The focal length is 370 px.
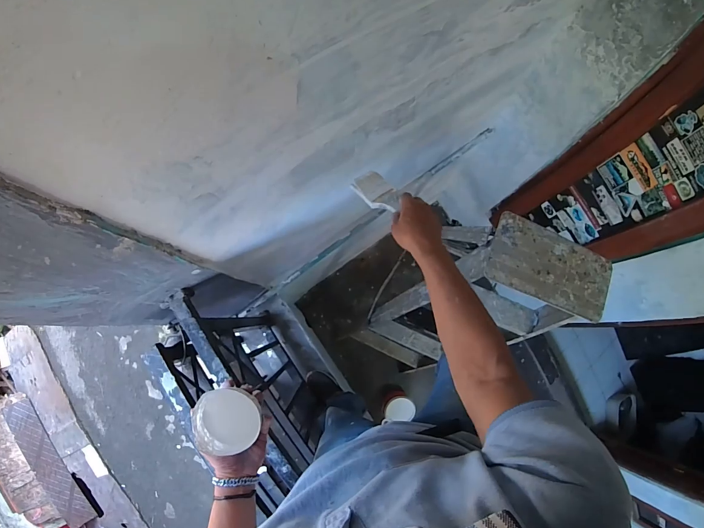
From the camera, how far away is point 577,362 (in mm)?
2015

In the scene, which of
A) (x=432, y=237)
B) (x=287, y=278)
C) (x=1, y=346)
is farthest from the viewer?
(x=1, y=346)

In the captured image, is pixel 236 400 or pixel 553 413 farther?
pixel 236 400

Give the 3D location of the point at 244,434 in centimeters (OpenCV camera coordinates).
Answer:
(-12.5, 21.4, 41.3)

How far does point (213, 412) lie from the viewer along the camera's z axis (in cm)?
42.9

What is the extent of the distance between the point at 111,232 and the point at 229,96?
0.199 m

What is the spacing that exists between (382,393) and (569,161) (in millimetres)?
1531

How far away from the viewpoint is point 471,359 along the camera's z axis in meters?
0.444

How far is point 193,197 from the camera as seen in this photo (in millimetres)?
431

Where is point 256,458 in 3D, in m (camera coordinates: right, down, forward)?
(-0.124, 0.278, 0.461)

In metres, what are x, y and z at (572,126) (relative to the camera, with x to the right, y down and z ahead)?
(0.696, -0.393, 0.939)

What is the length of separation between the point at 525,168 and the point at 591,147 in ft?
1.245

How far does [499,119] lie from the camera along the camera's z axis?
1.225 m

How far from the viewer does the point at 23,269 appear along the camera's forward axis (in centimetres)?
26.4

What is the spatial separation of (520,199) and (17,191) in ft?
5.285

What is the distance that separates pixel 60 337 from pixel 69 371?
0.776 ft

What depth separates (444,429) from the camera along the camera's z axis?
1.829ft

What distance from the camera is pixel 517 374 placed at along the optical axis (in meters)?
0.395

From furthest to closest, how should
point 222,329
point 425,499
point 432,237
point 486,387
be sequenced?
point 222,329 → point 432,237 → point 486,387 → point 425,499

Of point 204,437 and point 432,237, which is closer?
point 204,437

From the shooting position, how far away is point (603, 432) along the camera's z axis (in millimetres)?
1885

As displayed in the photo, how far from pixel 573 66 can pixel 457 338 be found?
847 mm
